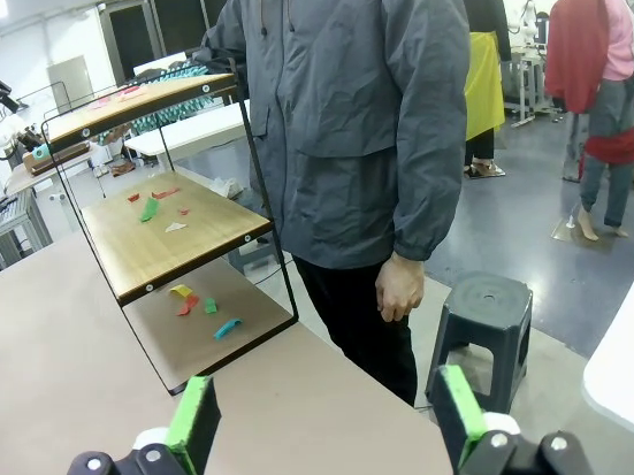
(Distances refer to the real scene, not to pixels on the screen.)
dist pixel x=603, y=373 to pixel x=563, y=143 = 351.5 cm
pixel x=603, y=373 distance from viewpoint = 38.7 cm
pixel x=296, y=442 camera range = 40.6 cm
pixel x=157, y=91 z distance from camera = 40.6 cm
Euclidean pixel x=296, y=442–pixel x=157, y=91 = 40.6 cm
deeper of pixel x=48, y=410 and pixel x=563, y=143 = Pixel x=563, y=143
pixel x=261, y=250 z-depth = 241.3 cm
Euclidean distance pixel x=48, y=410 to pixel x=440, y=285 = 167.8 cm
